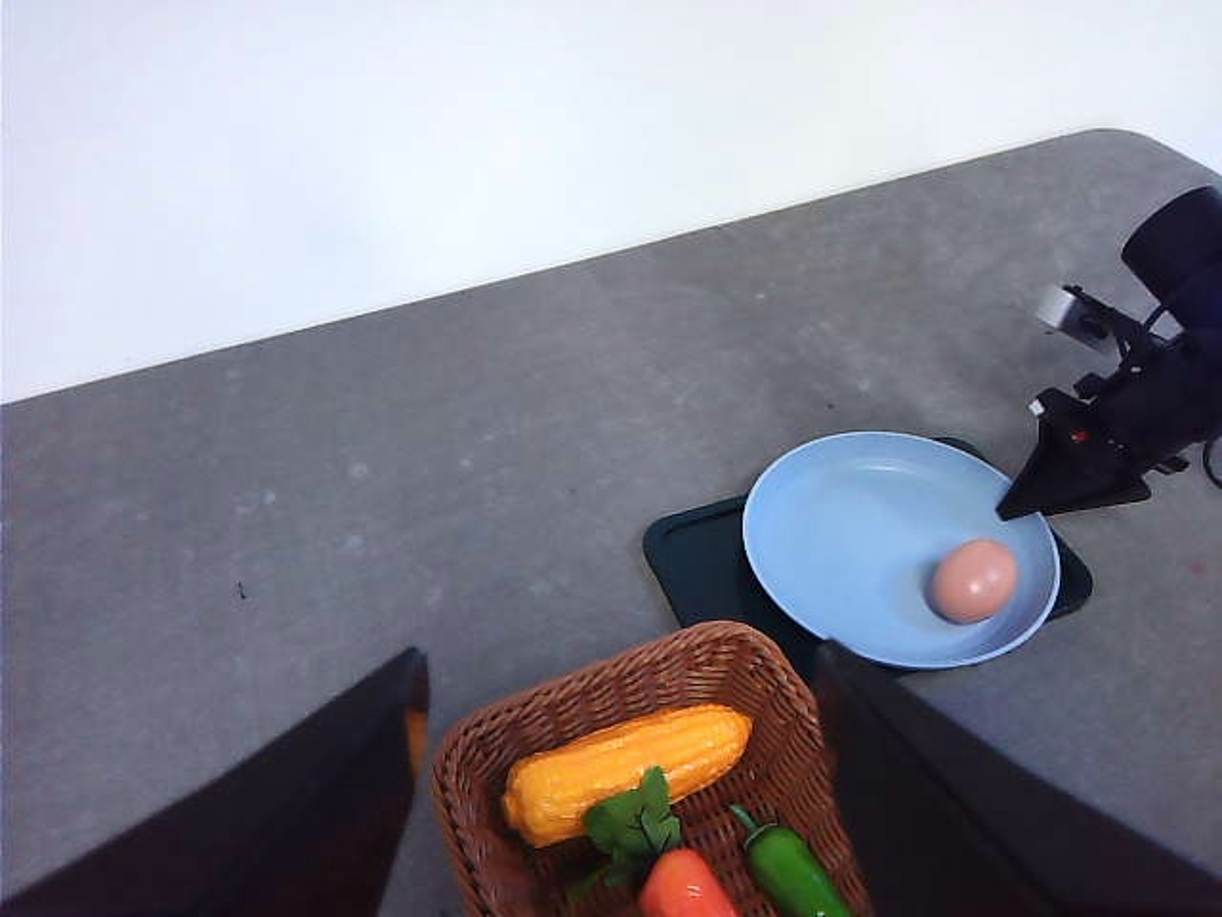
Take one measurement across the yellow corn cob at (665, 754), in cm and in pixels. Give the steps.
Real size ≈ 14.1 cm
Edge pixels: (504, 813), (752, 723)
Size in the image = √((752 − 504)² + (813 − 723)²) = 264 px
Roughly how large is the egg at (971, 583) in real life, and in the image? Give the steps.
Real size ≈ 6.1 cm
Edge pixels: (948, 616), (1001, 544)
Size in the image = √((1001 − 948)² + (616 − 544)²) = 89 px
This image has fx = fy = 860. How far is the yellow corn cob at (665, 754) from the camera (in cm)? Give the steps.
Depth = focal length × real size ÷ size in the image = 860 × 14.1 ÷ 264 = 45.9 cm
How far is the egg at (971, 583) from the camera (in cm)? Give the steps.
Depth = focal length × real size ÷ size in the image = 860 × 6.1 ÷ 89 = 58.9 cm
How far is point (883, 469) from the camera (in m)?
0.665
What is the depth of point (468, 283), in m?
0.861
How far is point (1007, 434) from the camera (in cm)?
70.6
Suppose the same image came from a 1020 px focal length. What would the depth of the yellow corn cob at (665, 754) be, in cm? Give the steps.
Depth = focal length × real size ÷ size in the image = 1020 × 14.1 ÷ 264 = 54.5 cm
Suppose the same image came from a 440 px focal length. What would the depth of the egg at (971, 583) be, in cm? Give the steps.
Depth = focal length × real size ÷ size in the image = 440 × 6.1 ÷ 89 = 30.2 cm
